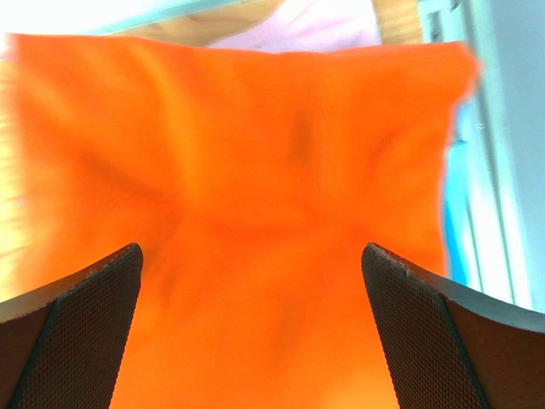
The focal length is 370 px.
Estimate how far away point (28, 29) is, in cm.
27.3
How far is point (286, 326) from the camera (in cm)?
27.2
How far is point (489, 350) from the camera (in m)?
0.07
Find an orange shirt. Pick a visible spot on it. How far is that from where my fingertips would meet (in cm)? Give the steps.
Where the fingertips would meet: pixel (254, 245), depth ≈ 14.9 cm
Orange shirt: pixel (239, 161), depth ≈ 25.9 cm
Ahead = object depth − fingertip depth = 25.9 − 14.9 = 11.0 cm
Right of the fingertips ≈ -1.1 cm
Down from the fingertips ≈ -4.7 cm
Distance = √(ahead² + right² + down²) = √(11.0² + (-1.1)² + (-4.7)²) = 12.0 cm
